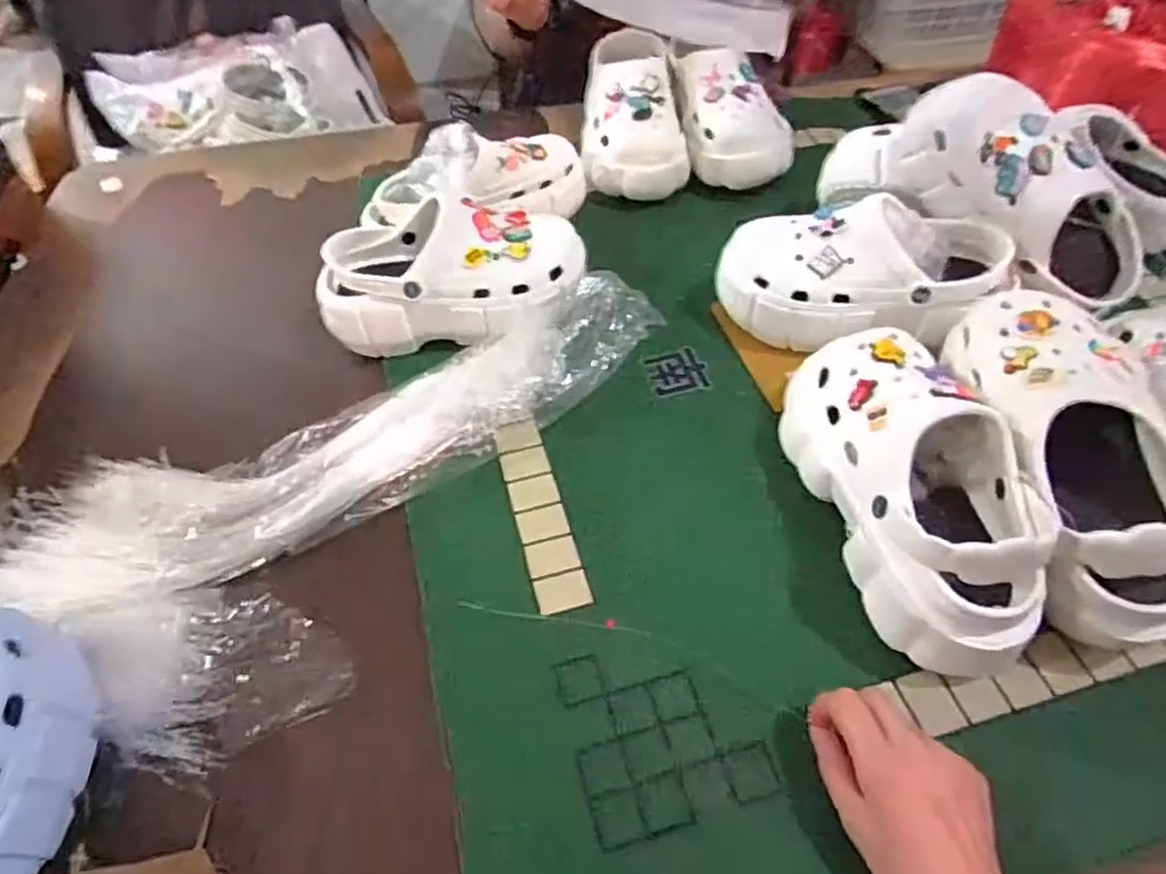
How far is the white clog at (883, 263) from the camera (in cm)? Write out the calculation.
Edge pixels: (715, 277), (1014, 267)
True size: about 26.9 cm
Size in the image = sqrt((1014 - 715)^2 + (277 - 267)^2) = 299 px
Focal length: about 690 px
Depth = focal length * true size / size in the image = 690 * 26.9 / 299 = 62.1 cm
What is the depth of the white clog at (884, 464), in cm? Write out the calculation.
Edge pixels: (840, 337), (1007, 668)
True size: about 26.8 cm
Size in the image = sqrt((1007 - 840)^2 + (668 - 337)^2) = 371 px
Depth = focal length * true size / size in the image = 690 * 26.8 / 371 = 49.8 cm
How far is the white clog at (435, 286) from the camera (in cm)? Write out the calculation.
Edge pixels: (322, 320), (572, 224)
True size: about 25.5 cm
Size in the image = sqrt((572 - 322)^2 + (320 - 224)^2) = 268 px
Depth = focal length * true size / size in the image = 690 * 25.5 / 268 = 65.7 cm
